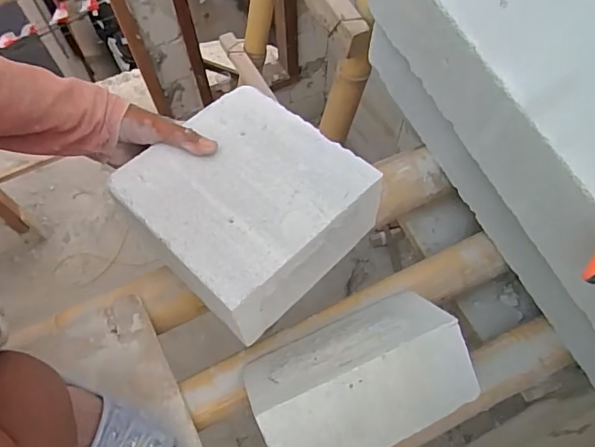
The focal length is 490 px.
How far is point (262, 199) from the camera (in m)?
0.476
